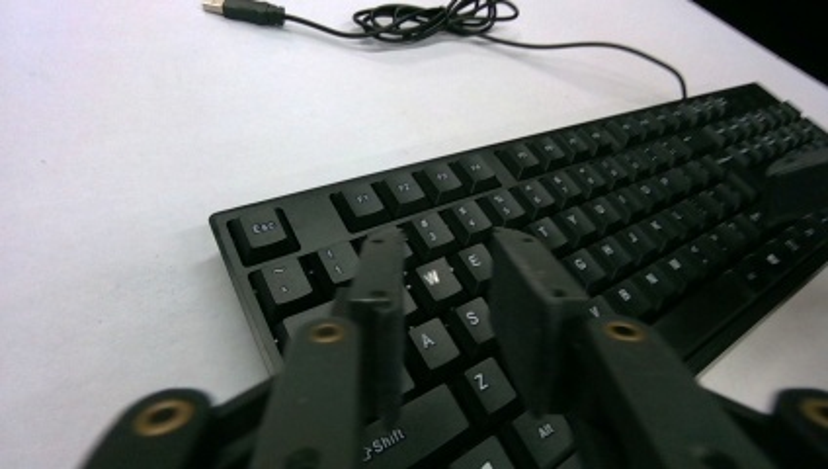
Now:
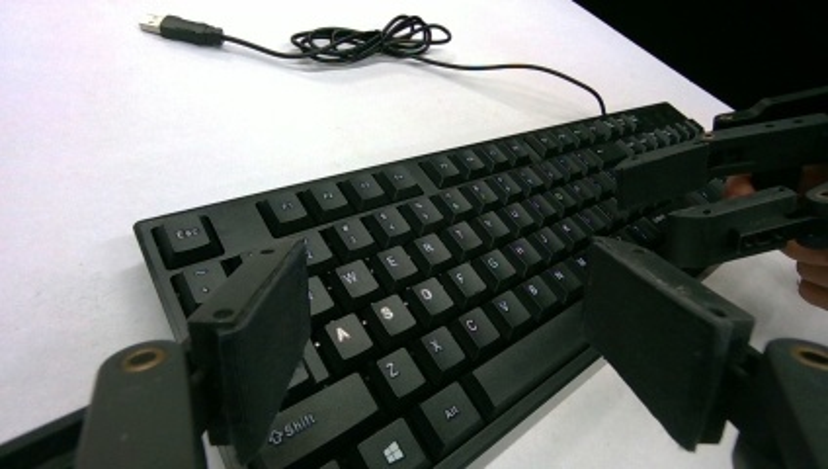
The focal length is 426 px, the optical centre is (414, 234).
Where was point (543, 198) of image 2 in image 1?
[629, 191]
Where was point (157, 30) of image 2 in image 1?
[220, 10]
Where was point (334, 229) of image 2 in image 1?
[412, 224]
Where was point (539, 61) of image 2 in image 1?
[613, 38]
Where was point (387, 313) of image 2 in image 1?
[473, 318]
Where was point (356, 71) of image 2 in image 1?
[419, 51]
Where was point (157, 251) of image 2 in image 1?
[233, 245]
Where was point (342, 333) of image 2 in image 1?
[427, 340]
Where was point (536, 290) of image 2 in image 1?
[627, 295]
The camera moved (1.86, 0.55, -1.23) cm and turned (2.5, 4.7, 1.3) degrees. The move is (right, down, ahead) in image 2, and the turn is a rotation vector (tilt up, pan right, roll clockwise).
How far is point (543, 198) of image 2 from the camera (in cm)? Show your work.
Same point in image 1: (629, 191)
Lens distortion: small
Without the rotation = (629, 191) rotated by (-2.5, -4.7, -1.3) degrees = (585, 207)
Shift in x = 585 − 543 = 42 px
Pixels from centre = 585 − 414 = 171 px
Depth = (focal length × move right − pixels from centre × move ahead) / shift = (426 × 1.86 − 171 × (-1.23)) / 42 = (792.36 − (-210.33)) / 42 = 1002.69 / 42 = 23.9 cm
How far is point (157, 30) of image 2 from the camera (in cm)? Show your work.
Same point in image 1: (220, 10)
Lens distortion: small
Without the rotation = (220, 10) rotated by (-2.5, -4.7, -1.3) degrees = (176, 29)
Shift in x = 176 − 157 = 19 px
Pixels from centre = 176 − 414 = -238 px
Depth = (focal length × move right − pixels from centre × move ahead) / shift = (426 × 1.86 − (-238) × (-1.23)) / 19 = (792.36 − 292.74) / 19 = 499.62 / 19 = 26.3 cm
